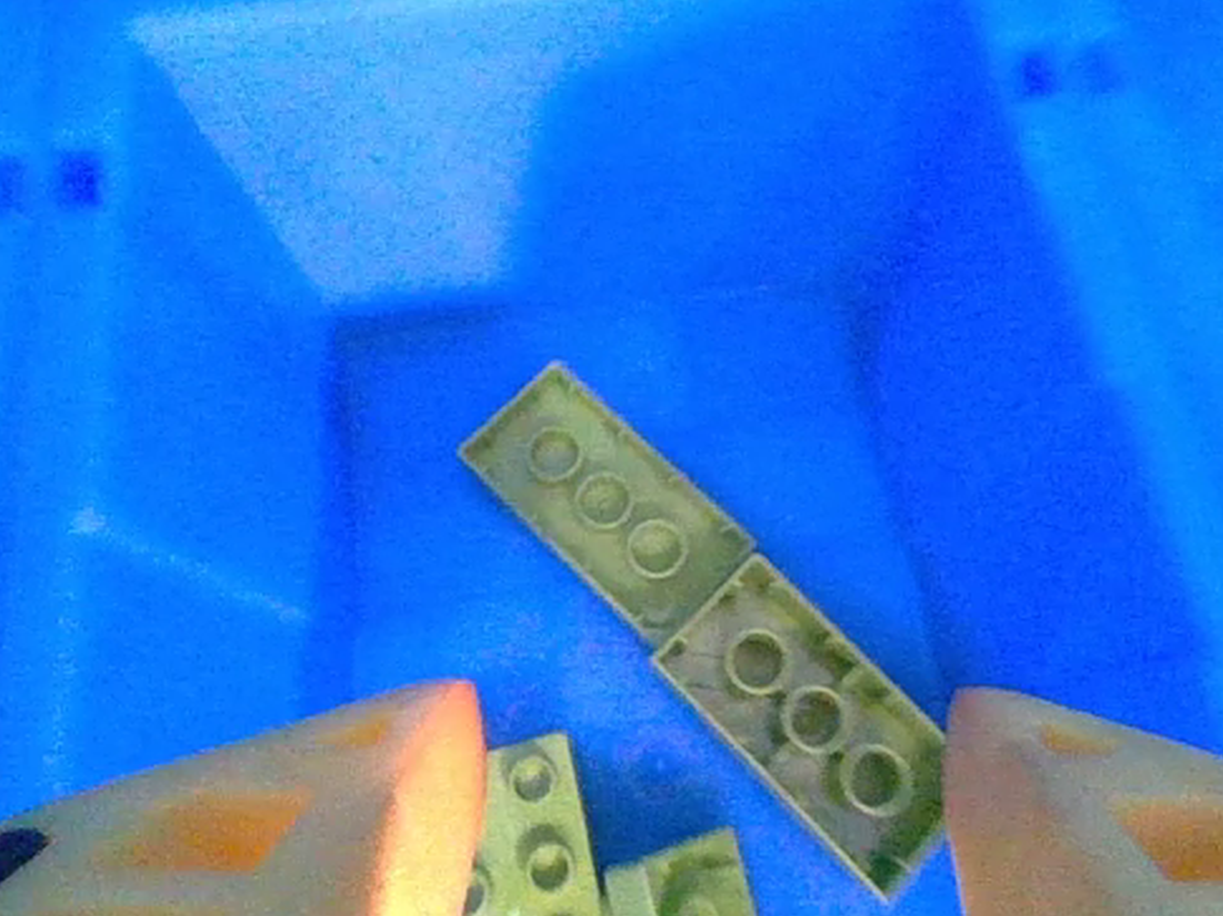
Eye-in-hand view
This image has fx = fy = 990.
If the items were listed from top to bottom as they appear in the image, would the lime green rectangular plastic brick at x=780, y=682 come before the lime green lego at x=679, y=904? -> yes
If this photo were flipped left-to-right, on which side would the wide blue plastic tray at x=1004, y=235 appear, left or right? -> left
